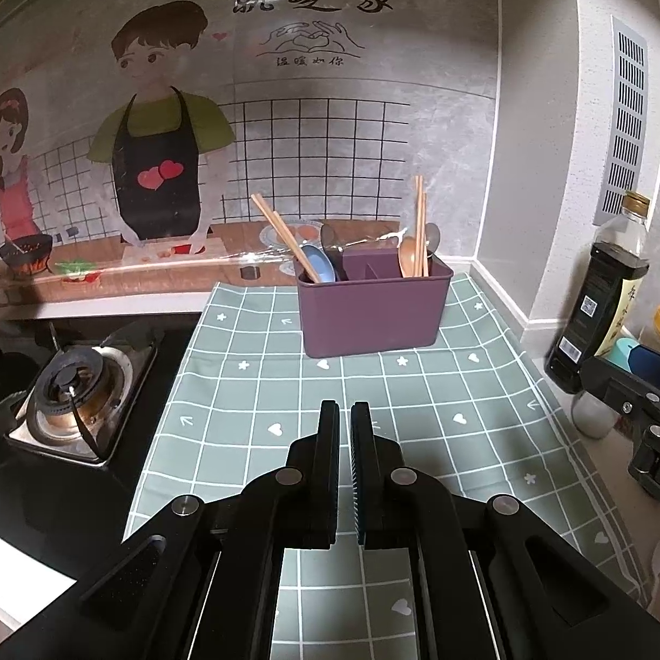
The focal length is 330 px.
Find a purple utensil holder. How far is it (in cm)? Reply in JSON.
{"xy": [380, 310], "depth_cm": 38.9}
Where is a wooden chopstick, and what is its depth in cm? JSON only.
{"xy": [275, 220], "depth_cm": 37.7}
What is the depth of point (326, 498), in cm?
7.5
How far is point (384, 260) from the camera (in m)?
0.438
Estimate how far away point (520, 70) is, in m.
0.318
